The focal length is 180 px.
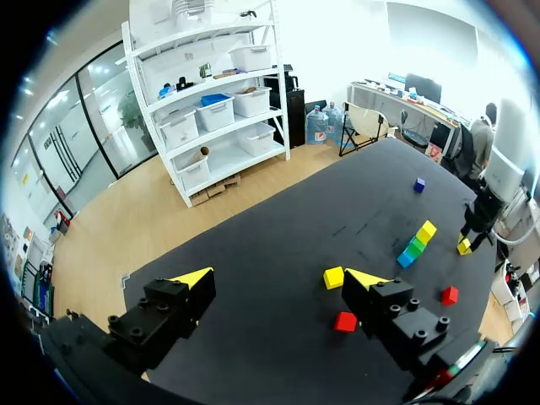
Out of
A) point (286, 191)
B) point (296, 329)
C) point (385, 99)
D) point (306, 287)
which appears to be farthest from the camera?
point (385, 99)

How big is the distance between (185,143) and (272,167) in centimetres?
89.6

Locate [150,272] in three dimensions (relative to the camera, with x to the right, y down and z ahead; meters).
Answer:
(-0.304, 0.157, 0.323)

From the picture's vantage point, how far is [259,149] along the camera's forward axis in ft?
5.308

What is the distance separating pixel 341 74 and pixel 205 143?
219.5cm

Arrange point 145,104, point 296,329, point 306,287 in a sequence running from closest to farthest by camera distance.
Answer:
point 296,329 < point 306,287 < point 145,104

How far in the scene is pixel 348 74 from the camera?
205.6 cm

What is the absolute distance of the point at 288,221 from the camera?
40.4 cm

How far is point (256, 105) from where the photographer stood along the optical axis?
1.304 meters

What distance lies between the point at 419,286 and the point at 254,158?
1598 millimetres

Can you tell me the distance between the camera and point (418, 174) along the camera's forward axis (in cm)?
49.4

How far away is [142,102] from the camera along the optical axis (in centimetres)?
75.8

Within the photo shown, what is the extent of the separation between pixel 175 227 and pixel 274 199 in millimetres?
1254

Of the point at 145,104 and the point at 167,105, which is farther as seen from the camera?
the point at 167,105

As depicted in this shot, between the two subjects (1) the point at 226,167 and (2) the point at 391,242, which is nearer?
(2) the point at 391,242

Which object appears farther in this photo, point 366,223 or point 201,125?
point 201,125

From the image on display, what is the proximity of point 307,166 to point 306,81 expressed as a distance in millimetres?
1241

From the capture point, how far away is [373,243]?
1.126ft

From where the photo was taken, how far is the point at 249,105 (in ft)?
4.147

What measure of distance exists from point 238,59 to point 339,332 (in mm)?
1614

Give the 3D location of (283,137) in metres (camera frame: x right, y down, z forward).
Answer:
(0.059, -0.679, 1.678)

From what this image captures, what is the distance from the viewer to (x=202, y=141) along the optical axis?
3.960 ft

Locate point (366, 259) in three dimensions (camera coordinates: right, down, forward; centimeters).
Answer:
(18.1, 10.9, 32.1)
